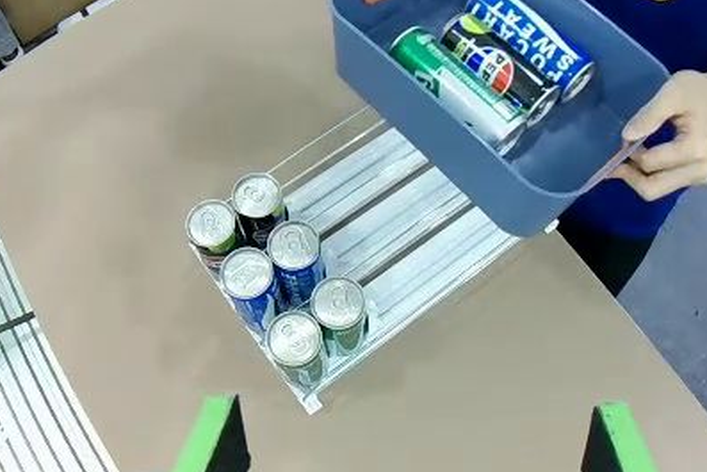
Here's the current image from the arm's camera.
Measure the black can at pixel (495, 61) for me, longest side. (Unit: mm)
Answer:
roughly 116 millimeters
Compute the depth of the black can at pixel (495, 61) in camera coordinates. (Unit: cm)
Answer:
roughly 53.3 centimeters
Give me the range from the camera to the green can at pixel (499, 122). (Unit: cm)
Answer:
roughly 51.0 centimeters
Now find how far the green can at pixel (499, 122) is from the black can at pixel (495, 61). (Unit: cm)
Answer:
roughly 6.2 centimeters
